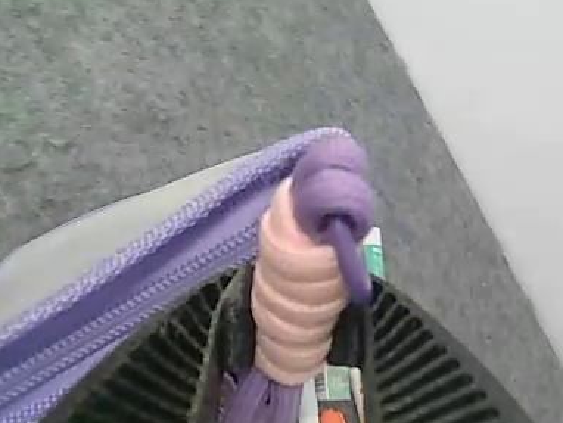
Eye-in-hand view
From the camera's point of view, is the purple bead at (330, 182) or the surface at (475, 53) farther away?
the surface at (475, 53)

